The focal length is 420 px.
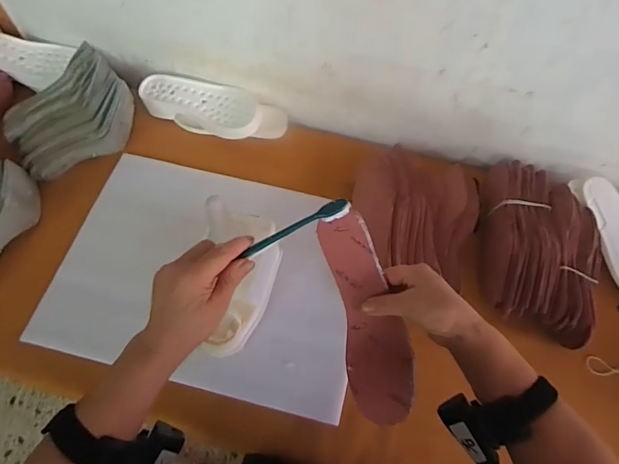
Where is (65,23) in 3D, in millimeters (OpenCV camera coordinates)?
(-478, -409, 846)

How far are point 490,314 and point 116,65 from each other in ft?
2.826

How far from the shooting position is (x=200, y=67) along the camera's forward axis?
815 millimetres

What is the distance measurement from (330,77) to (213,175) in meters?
0.280

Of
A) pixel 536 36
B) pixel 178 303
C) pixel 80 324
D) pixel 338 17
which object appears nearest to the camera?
pixel 178 303

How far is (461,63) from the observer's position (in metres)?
0.657

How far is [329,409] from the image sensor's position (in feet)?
2.051

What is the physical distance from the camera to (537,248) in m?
0.658

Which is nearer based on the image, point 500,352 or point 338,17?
point 500,352

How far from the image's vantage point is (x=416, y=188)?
0.728m

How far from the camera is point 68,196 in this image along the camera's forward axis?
80.2 cm

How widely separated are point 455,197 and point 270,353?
414 millimetres

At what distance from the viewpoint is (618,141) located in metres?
0.698

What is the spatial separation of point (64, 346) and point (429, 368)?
0.573 m

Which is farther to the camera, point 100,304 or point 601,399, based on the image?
point 100,304

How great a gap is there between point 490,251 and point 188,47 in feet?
2.124

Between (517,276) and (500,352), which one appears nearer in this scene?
(500,352)

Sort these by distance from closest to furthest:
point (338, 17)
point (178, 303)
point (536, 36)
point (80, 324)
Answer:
point (178, 303)
point (536, 36)
point (338, 17)
point (80, 324)

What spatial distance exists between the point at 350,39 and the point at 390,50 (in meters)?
0.066

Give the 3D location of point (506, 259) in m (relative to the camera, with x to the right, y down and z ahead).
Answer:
(0.312, 0.044, 0.660)

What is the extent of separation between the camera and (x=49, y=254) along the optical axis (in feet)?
2.490

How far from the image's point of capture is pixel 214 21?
2.375 feet

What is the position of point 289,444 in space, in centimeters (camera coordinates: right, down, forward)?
(-2.9, 30.9, 61.6)
